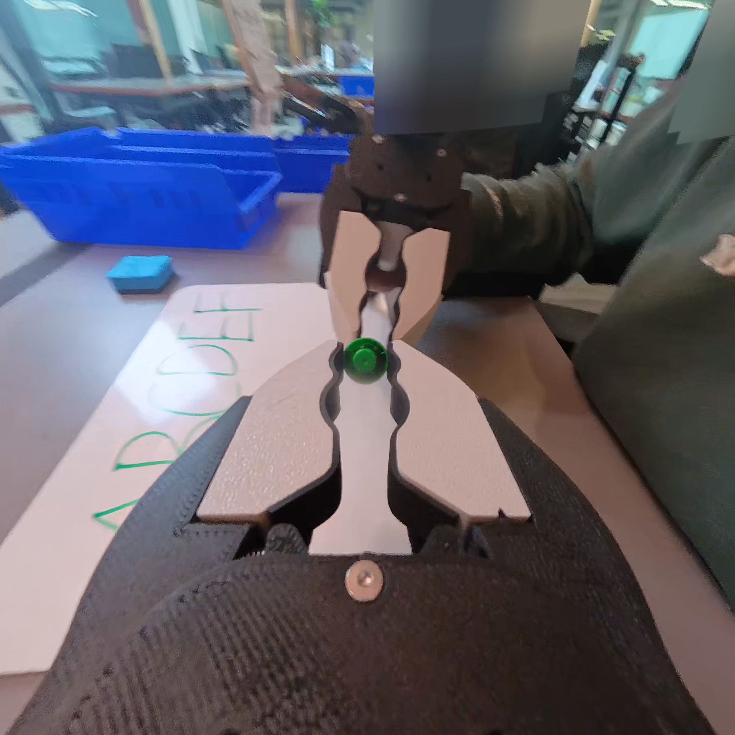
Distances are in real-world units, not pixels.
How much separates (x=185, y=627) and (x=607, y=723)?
2.18 inches

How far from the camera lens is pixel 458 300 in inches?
14.11

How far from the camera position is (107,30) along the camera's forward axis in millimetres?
3959

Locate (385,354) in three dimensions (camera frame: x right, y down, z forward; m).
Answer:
(0.008, -0.005, 0.126)

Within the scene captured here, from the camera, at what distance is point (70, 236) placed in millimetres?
429

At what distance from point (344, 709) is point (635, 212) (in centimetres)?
39.7

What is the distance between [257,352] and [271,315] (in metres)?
0.058

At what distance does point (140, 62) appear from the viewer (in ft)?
11.393

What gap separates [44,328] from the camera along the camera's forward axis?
0.298 metres

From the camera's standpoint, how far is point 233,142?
51.2cm

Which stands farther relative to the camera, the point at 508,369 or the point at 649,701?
the point at 508,369

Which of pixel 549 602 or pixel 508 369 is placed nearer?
pixel 549 602

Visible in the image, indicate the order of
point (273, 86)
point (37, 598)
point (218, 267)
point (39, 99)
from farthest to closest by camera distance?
1. point (39, 99)
2. point (273, 86)
3. point (218, 267)
4. point (37, 598)

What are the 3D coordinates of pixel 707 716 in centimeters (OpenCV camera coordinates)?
(14.0, 14.4, 13.0)

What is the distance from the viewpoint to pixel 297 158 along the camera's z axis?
0.588m

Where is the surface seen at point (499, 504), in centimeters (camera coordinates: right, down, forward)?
(2.8, 2.9, 6.6)

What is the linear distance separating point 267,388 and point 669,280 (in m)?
0.263

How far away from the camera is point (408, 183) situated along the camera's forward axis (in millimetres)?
192

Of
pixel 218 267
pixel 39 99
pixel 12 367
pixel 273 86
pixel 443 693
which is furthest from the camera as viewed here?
pixel 39 99

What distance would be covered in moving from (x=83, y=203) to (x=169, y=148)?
0.672ft

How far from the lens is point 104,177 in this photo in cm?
36.6

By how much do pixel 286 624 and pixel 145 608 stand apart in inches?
0.94
